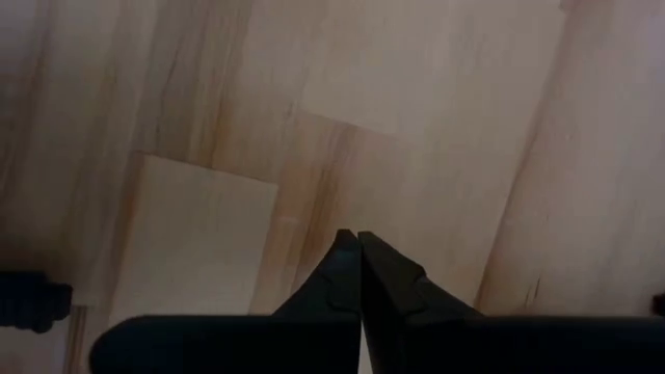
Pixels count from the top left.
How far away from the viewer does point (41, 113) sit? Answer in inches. 3.6 in
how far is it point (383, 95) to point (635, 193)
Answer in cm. 13.3 cm
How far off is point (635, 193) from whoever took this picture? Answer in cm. 15.4 cm
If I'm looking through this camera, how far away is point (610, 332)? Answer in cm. 3.5 cm
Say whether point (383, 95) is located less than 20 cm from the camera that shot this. yes
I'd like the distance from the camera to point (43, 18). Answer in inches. 3.5 in
